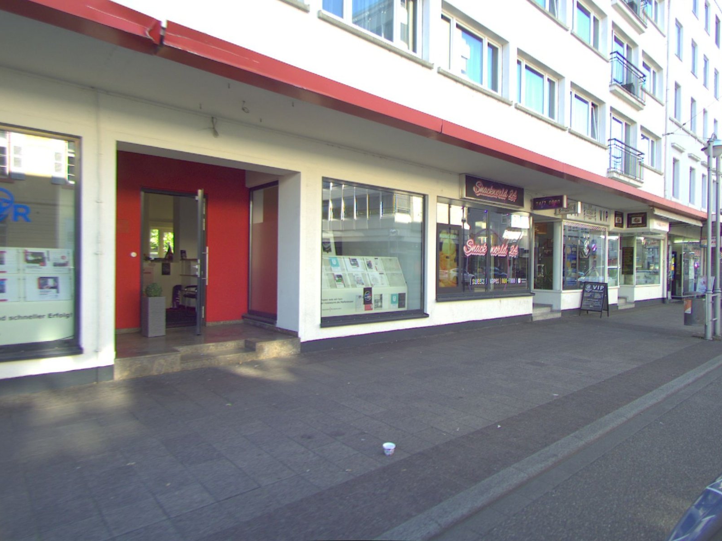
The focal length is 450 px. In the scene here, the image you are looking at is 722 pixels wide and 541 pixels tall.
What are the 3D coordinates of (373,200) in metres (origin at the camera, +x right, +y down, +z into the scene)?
(0.28, -1.57, 10.37)

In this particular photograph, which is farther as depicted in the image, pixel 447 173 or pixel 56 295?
pixel 447 173

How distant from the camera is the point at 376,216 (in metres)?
10.3

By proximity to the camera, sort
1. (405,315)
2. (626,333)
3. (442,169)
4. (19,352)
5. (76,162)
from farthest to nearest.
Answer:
(626,333)
(442,169)
(405,315)
(76,162)
(19,352)

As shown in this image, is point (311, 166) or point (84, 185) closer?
point (84, 185)

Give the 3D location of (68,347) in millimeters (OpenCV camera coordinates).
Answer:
(-3260, 829, 5005)

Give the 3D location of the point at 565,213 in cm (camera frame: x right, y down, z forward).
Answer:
(588, -157, 1287)

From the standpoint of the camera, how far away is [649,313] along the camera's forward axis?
14053 mm

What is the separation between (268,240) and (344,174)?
2237 millimetres

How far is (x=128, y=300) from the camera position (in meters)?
7.27

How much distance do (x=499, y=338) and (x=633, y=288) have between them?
36.6 ft

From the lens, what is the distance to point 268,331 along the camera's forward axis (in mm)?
7446

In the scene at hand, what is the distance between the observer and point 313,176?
7.20m

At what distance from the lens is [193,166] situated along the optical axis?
7.88 m

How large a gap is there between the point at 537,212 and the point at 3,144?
1233cm

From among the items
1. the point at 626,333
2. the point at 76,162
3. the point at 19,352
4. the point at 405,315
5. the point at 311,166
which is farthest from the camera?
the point at 626,333

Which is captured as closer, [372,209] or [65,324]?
[65,324]

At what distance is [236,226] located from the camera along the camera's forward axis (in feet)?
27.6

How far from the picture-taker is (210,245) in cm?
813

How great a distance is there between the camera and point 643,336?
949 cm

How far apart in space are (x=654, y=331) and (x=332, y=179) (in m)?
8.31

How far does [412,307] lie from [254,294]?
3254 mm

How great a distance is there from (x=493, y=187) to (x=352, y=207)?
334cm
